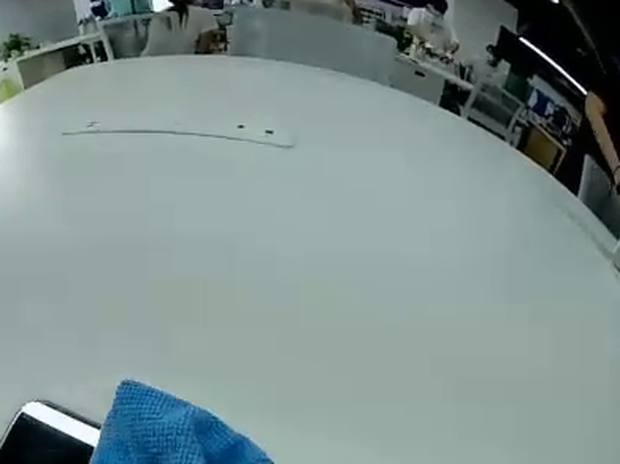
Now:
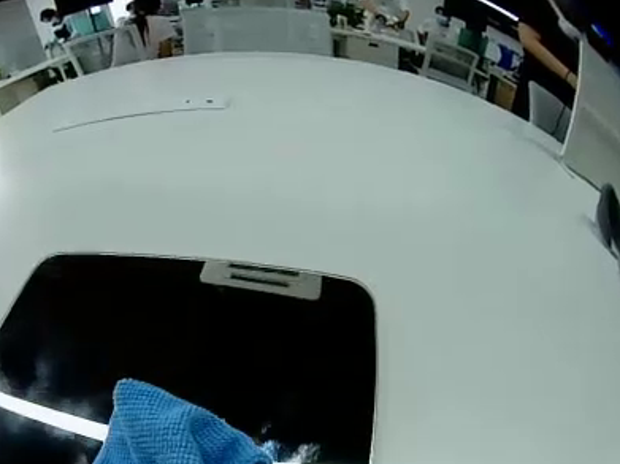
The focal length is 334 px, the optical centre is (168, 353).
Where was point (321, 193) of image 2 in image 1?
[414, 354]
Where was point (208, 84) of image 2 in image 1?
[262, 104]
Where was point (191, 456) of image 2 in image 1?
moved
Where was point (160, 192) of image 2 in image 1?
[201, 304]
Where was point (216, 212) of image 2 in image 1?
[280, 374]
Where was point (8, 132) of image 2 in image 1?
[16, 121]
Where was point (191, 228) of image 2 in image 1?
[242, 402]
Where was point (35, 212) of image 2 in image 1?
[20, 283]
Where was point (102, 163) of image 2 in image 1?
[119, 213]
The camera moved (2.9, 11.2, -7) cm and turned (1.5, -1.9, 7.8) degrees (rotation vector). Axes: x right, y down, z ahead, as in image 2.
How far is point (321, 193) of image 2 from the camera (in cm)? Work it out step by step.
Same point in image 1: (414, 354)
Lens distortion: too large to triangulate
Estimated depth ≈ 22.4 cm
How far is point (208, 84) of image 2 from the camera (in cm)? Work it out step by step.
Same point in image 1: (262, 104)
Lens distortion: too large to triangulate
Estimated depth ≈ 45.5 cm
